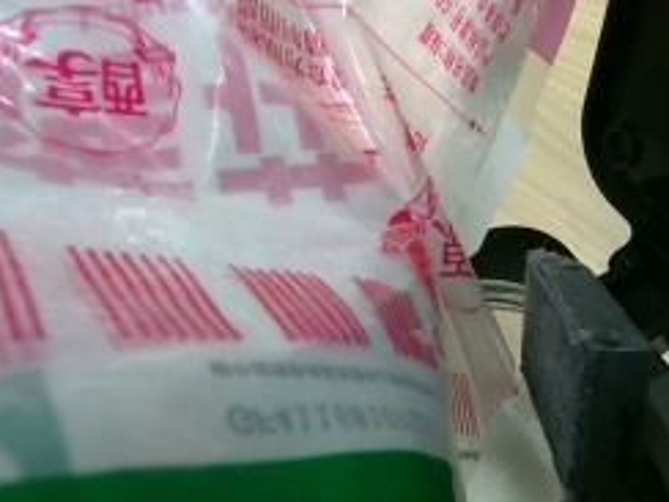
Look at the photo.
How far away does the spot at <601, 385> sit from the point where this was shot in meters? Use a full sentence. The camera sees the spot at <601, 385> at a depth of 0.070 m.
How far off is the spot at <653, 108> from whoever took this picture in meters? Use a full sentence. The distance from the camera to the spot at <653, 108> is 0.112 m.
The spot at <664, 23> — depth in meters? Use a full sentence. The distance between the lens and the spot at <664, 23> is 0.103 m.
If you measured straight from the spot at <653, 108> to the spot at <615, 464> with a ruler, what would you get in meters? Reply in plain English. Straight-line distance, the spot at <653, 108> to the spot at <615, 464>: 0.074 m.
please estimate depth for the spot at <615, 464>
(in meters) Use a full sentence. The picture puts the spot at <615, 464> at a depth of 0.071 m.
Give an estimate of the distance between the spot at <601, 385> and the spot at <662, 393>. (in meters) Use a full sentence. The 3D distance between the spot at <601, 385> and the spot at <662, 393> comes to 0.007 m.
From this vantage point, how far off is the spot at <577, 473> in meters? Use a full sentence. The camera sees the spot at <577, 473> at a depth of 0.072 m.
